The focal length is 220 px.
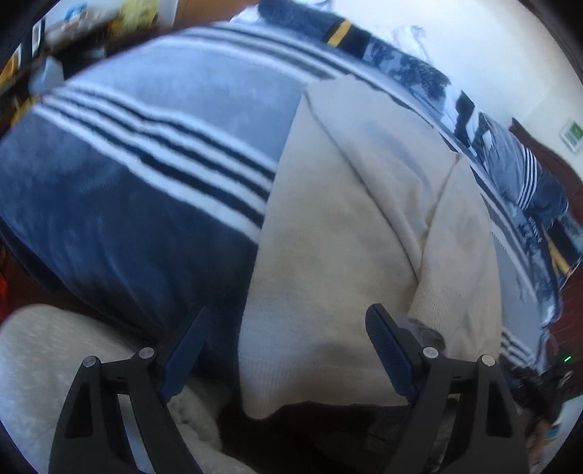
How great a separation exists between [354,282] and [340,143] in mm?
171

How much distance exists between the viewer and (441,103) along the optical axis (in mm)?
652

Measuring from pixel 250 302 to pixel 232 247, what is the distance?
4.7cm

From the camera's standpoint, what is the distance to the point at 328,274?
173 mm

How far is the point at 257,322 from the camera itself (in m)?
0.142

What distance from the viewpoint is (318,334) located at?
0.502ft

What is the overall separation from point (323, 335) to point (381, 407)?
0.108m

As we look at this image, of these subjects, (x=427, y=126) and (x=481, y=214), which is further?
(x=427, y=126)

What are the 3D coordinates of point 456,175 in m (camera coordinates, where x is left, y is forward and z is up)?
(-0.368, 0.379, 0.151)

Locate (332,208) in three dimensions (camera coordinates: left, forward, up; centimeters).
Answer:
(-3.9, 20.1, 3.2)

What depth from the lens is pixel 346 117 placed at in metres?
0.287

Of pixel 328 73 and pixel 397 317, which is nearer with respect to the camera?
pixel 397 317

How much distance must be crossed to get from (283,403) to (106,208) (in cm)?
20.9

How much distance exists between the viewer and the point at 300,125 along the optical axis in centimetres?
25.4

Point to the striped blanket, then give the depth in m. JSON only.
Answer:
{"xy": [120, 171], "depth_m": 0.156}

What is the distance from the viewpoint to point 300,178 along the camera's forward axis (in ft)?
0.681

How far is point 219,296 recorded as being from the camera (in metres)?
0.151

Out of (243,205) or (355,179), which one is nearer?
(243,205)
